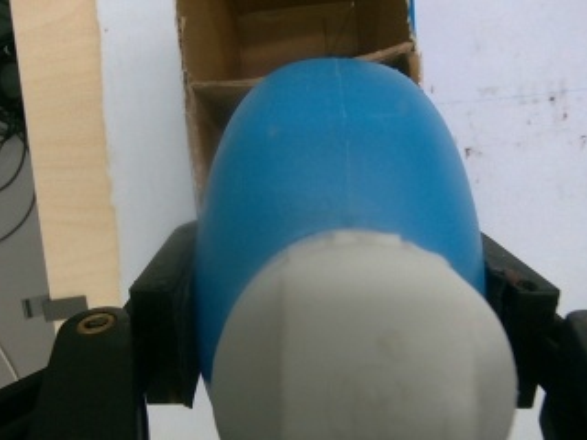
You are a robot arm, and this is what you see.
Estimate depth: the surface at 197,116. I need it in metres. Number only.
0.176

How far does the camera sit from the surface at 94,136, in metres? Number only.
0.361

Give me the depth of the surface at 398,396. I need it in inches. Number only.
2.0

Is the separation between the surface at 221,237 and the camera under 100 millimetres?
yes

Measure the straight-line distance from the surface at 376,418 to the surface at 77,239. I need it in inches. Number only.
15.2

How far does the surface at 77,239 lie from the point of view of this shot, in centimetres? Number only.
37.2

